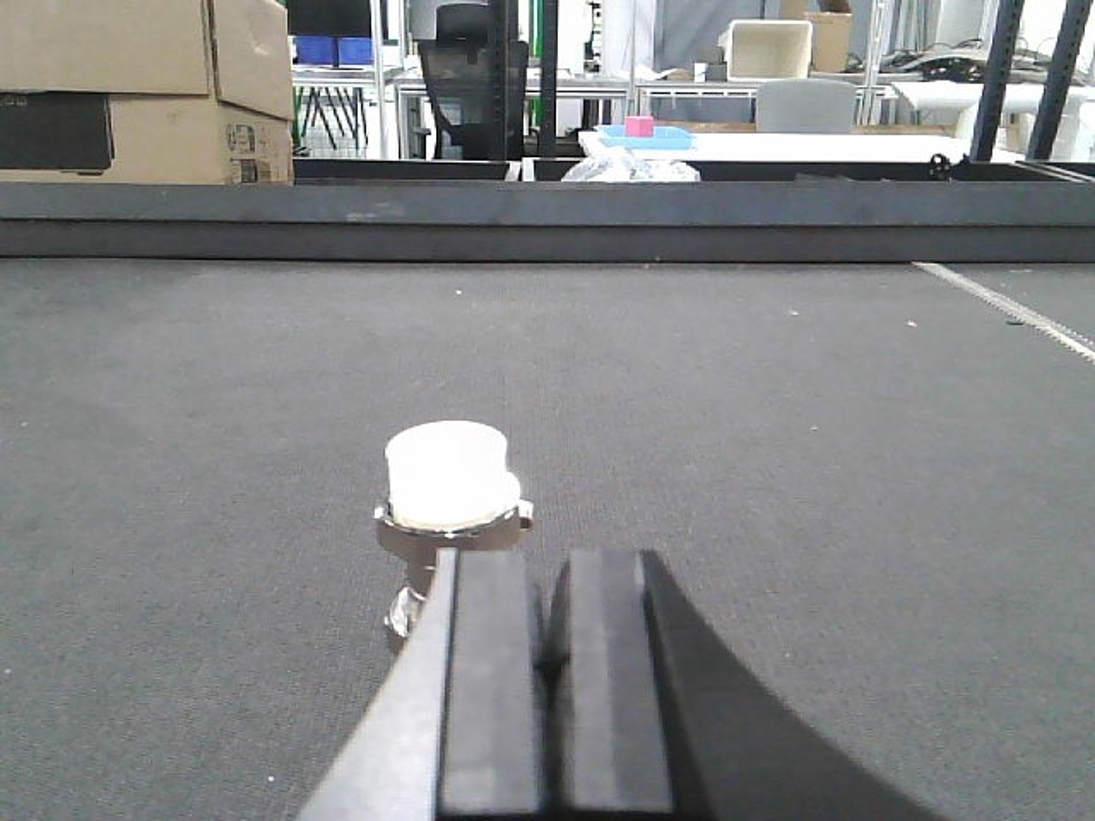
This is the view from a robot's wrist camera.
Quick one: is the white cylinder at (450, 483) under 80 millimeters wide? yep
